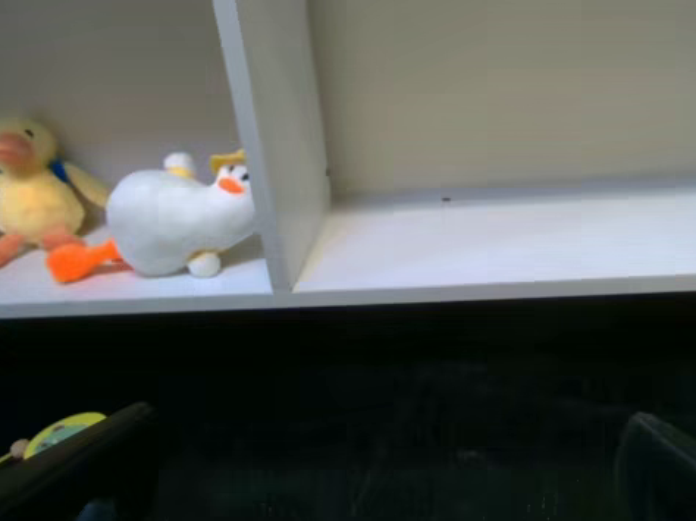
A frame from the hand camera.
TCP approach distance the yellow duck plush seen at (38, 210): 12 inches
the white duck plush seen at (179, 219) approach depth from the jaw tips: 9 inches
left/right shift for the yellow duck plush seen at (38, 210): 12 inches to the left
